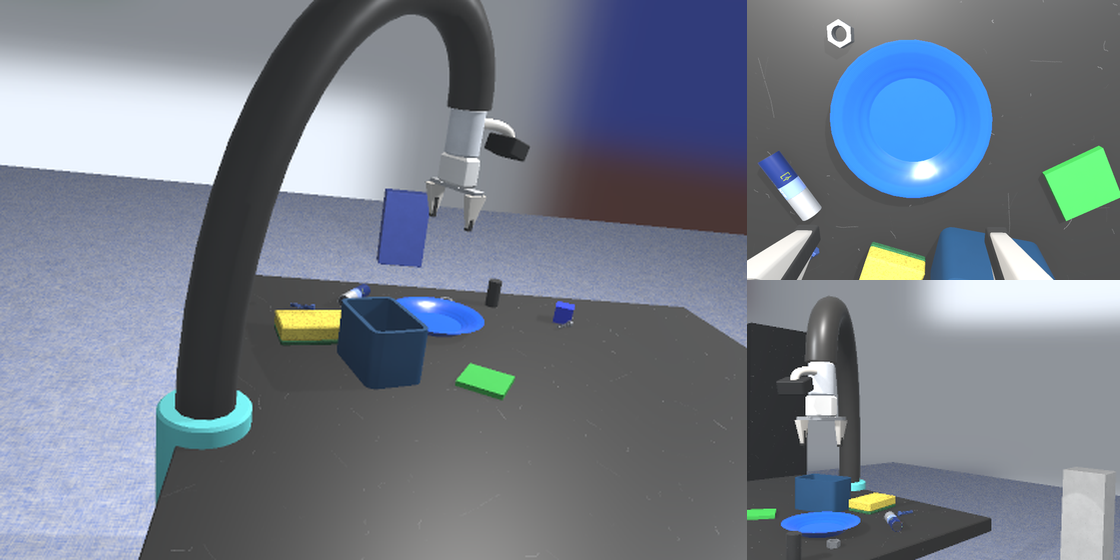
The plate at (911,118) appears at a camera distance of 253 millimeters.
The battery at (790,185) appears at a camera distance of 257 millimeters.
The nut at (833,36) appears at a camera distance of 229 millimeters.
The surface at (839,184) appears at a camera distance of 277 millimeters.
